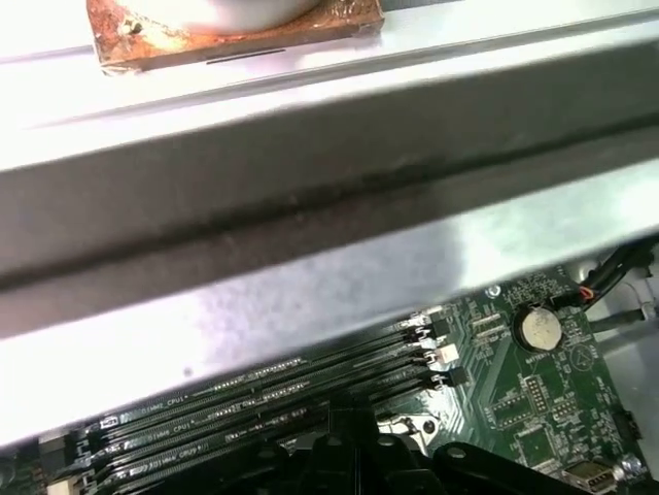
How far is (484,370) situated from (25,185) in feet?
0.632

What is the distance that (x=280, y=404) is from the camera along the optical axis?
0.550 ft

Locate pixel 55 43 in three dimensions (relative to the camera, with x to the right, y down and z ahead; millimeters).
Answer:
(-141, -107, 209)

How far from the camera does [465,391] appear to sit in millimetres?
183

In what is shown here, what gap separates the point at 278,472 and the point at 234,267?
0.279 ft

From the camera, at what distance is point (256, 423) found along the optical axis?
0.540ft

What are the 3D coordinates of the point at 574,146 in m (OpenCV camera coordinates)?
(0.023, -0.010, 0.038)

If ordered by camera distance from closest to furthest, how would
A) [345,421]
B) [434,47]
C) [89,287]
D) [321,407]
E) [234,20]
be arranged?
1. [89,287]
2. [345,421]
3. [321,407]
4. [234,20]
5. [434,47]

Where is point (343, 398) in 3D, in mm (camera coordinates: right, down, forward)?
(6, 55, 153)

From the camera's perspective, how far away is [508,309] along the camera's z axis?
19.5cm

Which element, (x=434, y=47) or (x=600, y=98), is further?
(x=434, y=47)

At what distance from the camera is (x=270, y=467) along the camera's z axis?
3.84 inches

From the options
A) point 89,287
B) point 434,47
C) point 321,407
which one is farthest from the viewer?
point 434,47

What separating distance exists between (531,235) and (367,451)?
8.8 centimetres

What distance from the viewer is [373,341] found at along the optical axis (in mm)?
178

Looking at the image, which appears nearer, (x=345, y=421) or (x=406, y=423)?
(x=345, y=421)

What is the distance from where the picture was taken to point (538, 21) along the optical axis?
0.850 ft

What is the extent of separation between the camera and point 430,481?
8.5cm

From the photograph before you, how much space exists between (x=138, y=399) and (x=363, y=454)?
3.62 inches

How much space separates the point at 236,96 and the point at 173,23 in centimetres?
4.7

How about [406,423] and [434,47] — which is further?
[434,47]

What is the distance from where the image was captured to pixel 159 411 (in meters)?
0.160

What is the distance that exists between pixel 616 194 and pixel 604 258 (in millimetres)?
225
